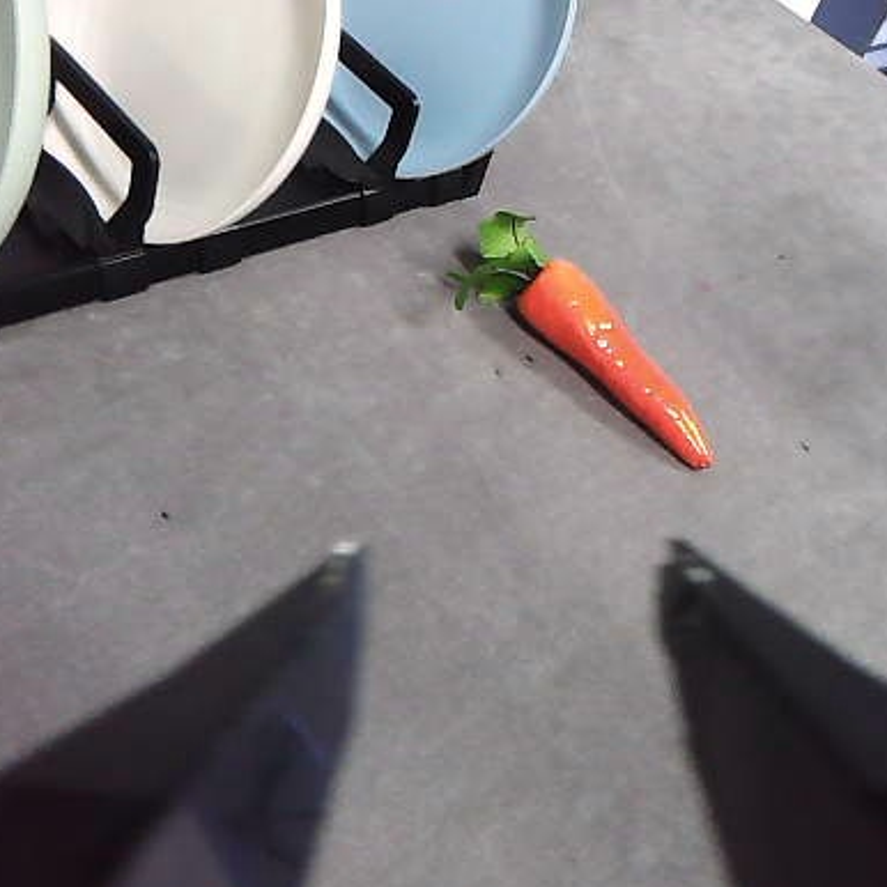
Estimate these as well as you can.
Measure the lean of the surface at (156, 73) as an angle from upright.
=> 33 degrees
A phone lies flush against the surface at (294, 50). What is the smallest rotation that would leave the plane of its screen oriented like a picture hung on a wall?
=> 17 degrees
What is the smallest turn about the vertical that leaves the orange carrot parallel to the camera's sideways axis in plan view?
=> 50 degrees
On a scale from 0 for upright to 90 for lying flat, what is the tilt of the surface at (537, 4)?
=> 21 degrees
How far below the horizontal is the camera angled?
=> 47 degrees
